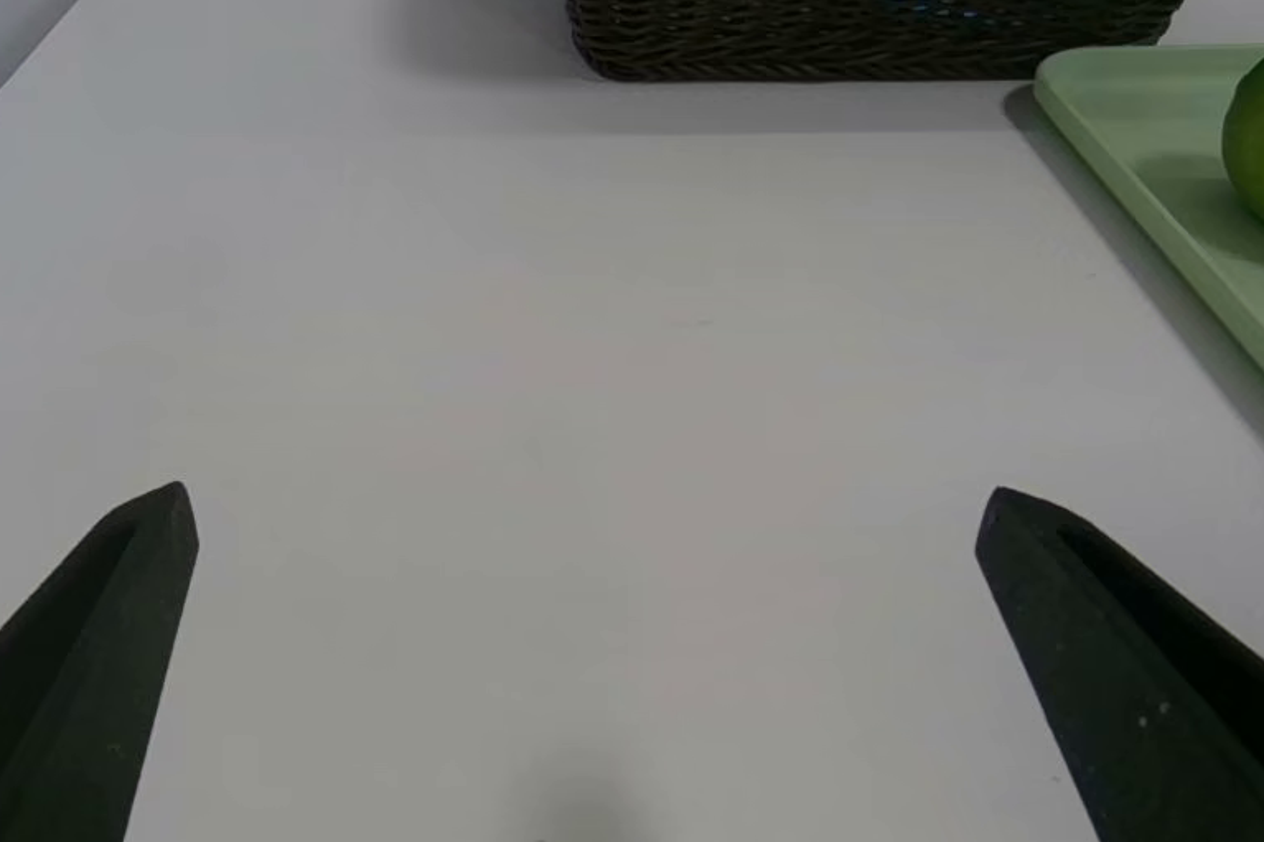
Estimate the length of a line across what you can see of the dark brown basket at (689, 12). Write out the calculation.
True size ~ 23.6 cm
Edge pixels: (571, 12), (1172, 12)
Apparent size = 1172 - 571 = 601 px
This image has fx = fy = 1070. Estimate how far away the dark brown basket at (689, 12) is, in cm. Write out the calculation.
Distance from the camera = focal length * true size / apparent size = 1070 * 23.6 / 601 = 42.0 cm
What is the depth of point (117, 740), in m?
0.098
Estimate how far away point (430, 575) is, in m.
0.244
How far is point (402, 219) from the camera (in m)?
0.365
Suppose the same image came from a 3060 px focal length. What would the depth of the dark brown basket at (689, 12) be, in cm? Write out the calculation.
Distance from the camera = focal length * true size / apparent size = 3060 * 23.6 / 601 = 120.2 cm
